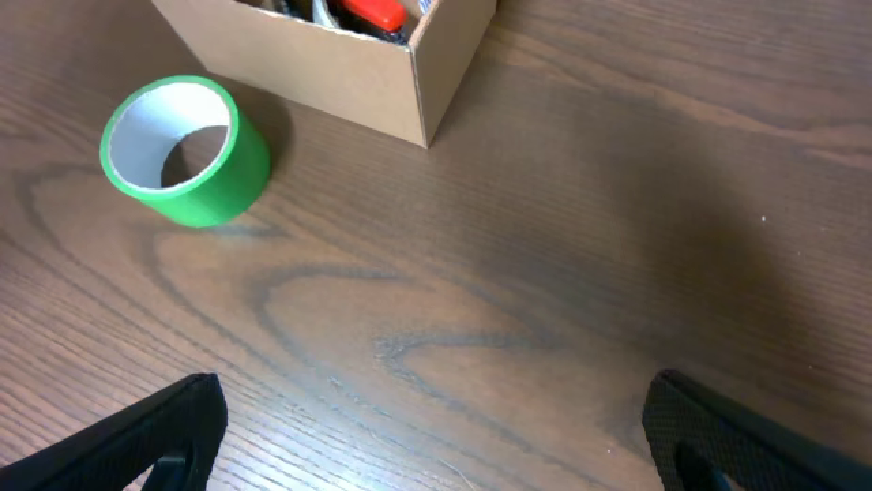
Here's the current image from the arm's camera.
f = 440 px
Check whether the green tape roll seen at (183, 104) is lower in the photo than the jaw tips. No.
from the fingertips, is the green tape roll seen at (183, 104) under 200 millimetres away No.
